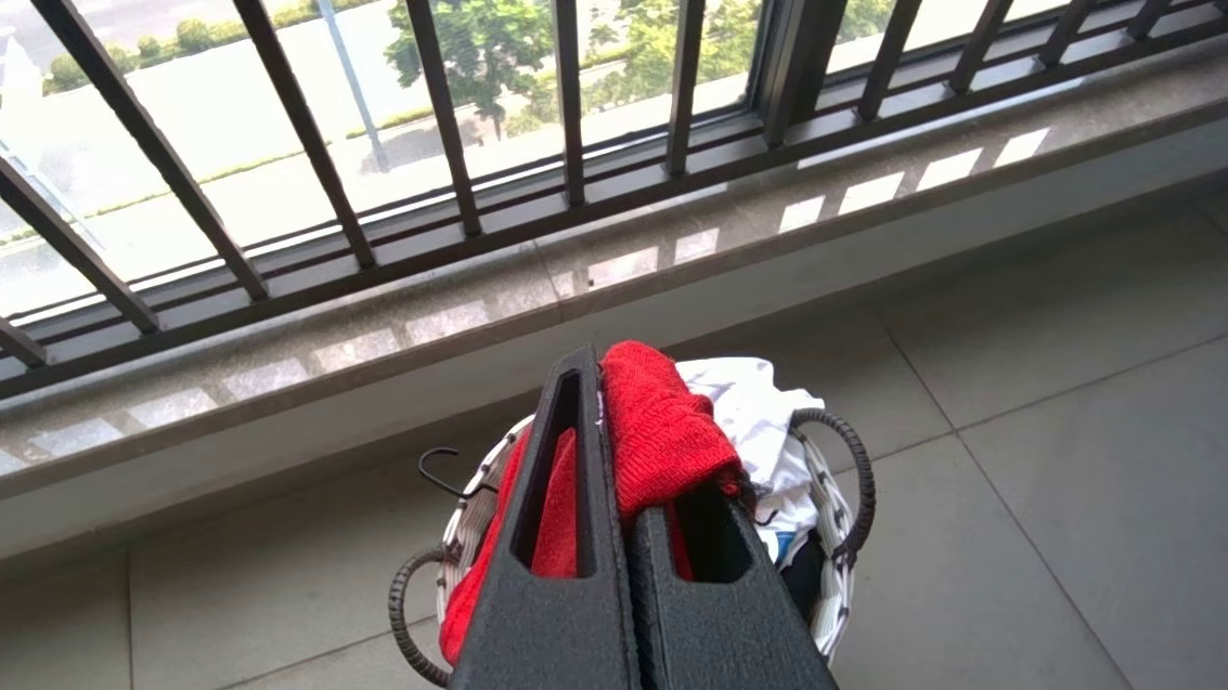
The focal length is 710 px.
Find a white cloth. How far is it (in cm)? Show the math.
Location: (754, 407)
Edges: (736, 357), (817, 521)
Apparent span = sqrt((817 - 736)^2 + (521 - 357)^2) = 183 px
Actual span: about 16.6 cm
Distance = focal length * actual span / apparent span = 710 * 16.6 / 183 = 64.4 cm
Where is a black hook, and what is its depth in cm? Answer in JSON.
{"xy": [441, 451], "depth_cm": 102.0}
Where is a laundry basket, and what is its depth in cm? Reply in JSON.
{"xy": [817, 575], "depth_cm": 61.7}
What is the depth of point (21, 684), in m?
0.933
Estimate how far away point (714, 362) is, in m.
0.669
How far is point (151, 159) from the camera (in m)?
0.623
